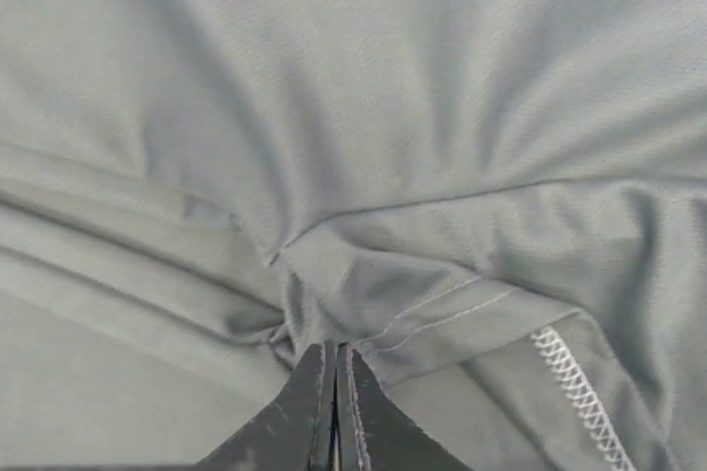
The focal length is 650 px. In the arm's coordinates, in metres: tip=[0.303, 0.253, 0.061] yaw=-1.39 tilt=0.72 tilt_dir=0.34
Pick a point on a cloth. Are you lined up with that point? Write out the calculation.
Cloth: at (147, 136)
Where the gripper would land if lowered straight down: (353, 327)
Offset right in the picture ≈ -0.063 m
Offset up in the picture ≈ 0.053 m
Picture right, in the arm's axes = (cos(yaw), sin(yaw)) = (cos(-1.39), sin(-1.39)) = (0.180, -0.984)
Picture up, in the arm's axes = (-sin(yaw), cos(yaw)) = (0.984, 0.180)
Move = offset right * picture right + offset up * picture up = -0.063 * (0.180, -0.984) + 0.053 * (0.984, 0.180) = (0.041, 0.072) m
Target = tip + move = (0.303, 0.253) + (0.041, 0.072) = (0.344, 0.325) m
Distance to move = sqrt(0.041^2 + 0.072^2) = 0.083 m
Lined up (within 0.02 m)? 0.083 >= 0.02, so no
